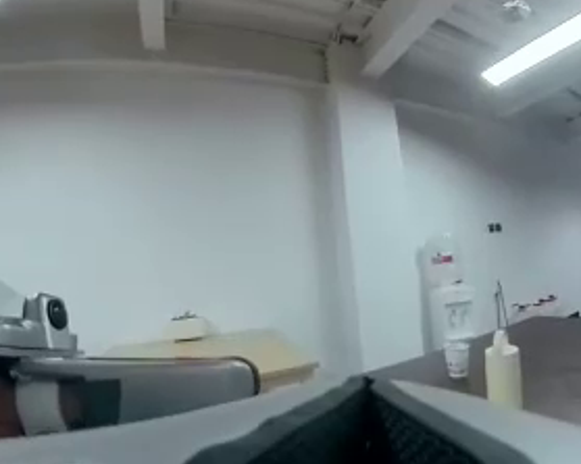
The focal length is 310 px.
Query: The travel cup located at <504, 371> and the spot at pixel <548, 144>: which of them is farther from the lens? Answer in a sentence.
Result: Of the travel cup located at <504, 371> and the spot at pixel <548, 144>, the more remote from the camera is the spot at pixel <548, 144>.
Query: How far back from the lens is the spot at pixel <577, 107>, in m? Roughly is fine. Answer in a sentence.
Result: The z-distance from the camera to the spot at pixel <577, 107> is 2.89 m.
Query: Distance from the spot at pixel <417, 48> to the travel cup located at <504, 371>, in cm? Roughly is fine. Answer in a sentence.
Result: The travel cup located at <504, 371> and the spot at pixel <417, 48> are 280 cm apart.
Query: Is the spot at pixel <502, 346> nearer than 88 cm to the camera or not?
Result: yes
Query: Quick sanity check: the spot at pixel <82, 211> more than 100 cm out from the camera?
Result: yes
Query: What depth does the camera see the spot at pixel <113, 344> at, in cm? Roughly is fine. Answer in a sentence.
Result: The depth of the spot at pixel <113, 344> is 186 cm.
